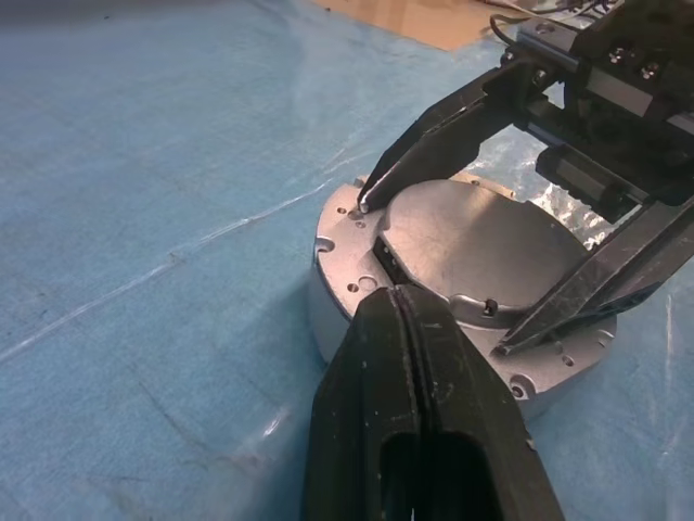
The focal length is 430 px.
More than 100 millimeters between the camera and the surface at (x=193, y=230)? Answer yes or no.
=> Yes.
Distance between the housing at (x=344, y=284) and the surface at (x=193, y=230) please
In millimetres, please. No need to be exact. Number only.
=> 92
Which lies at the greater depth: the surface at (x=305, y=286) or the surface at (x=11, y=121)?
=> surface at (x=11, y=121)
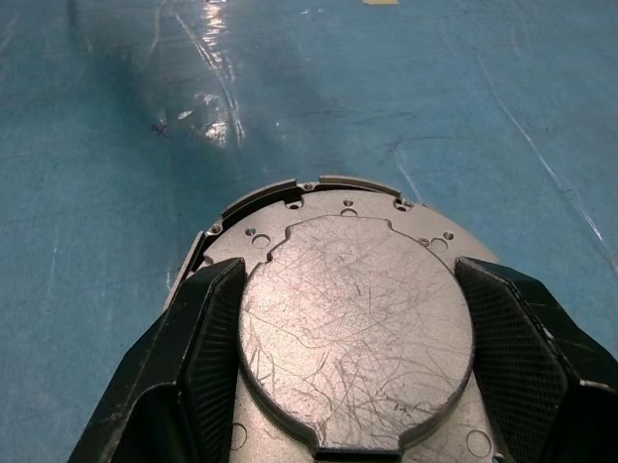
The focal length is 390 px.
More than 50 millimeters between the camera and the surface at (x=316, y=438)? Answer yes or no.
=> Yes.
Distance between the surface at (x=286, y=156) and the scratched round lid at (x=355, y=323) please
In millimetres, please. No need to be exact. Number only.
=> 118
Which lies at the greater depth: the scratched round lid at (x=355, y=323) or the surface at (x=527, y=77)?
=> surface at (x=527, y=77)
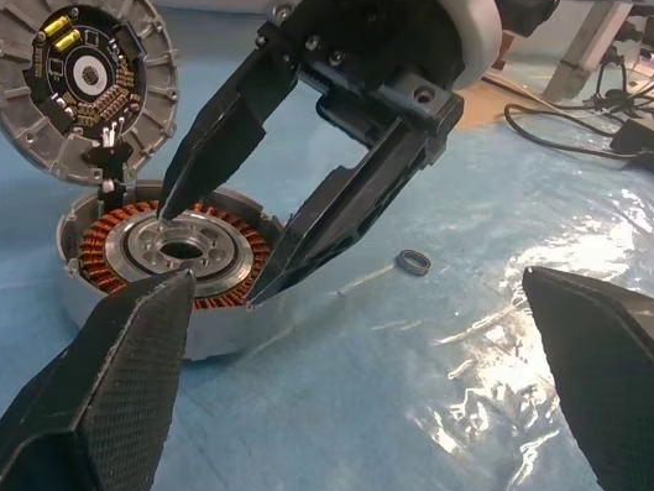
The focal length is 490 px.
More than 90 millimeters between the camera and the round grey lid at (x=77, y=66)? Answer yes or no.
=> Yes.
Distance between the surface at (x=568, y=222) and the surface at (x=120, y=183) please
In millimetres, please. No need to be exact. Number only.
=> 365
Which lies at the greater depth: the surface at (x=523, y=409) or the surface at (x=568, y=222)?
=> surface at (x=568, y=222)
